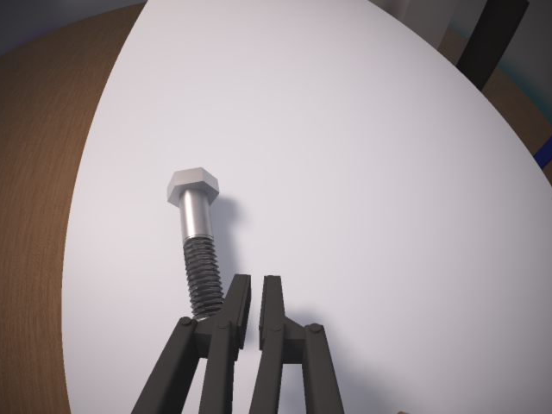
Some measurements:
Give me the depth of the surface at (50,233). 1000 mm.
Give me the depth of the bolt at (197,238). 149 mm.
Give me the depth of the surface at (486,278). 173 mm.
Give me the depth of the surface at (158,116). 234 mm.
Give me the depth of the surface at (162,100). 247 mm.
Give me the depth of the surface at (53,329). 781 mm.
